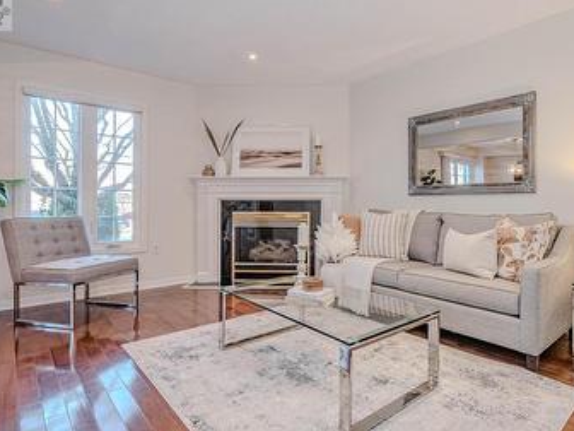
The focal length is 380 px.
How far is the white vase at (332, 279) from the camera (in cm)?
338.7
